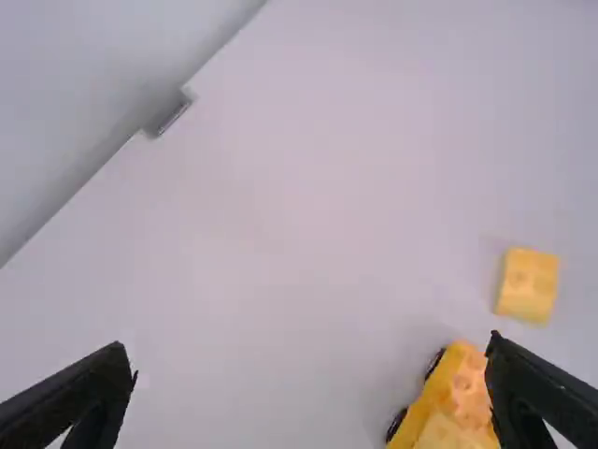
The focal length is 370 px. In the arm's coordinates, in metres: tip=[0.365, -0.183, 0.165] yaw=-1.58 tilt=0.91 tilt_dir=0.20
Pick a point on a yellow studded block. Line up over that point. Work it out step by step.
Yellow studded block: at (528, 290)
Going straight down, the gripper lands at: (377, 382)
Gap right in the picture ≈ 0.109 m
Gap up in the picture ≈ 0.056 m
Picture right, in the arm's axes = (cos(yaw), sin(yaw)) = (cos(-1.58), sin(-1.58)) = (-0.009, -1.000)
Picture up, in the arm's axes = (-sin(yaw), cos(yaw)) = (1.000, -0.009)
Move = gap right · picture right + gap up · picture up = 0.109 · (-0.009, -1.000) + 0.056 · (1.000, -0.009) = (0.055, -0.110) m
New position = tip + move = (0.365, -0.183) + (0.055, -0.110) = (0.420, -0.293) m
Length of the move = √(0.055² + (-0.110)²) = 0.123 m
Lined up before moving (within 0.02 m)? 0.123 ≥ 0.02, so no
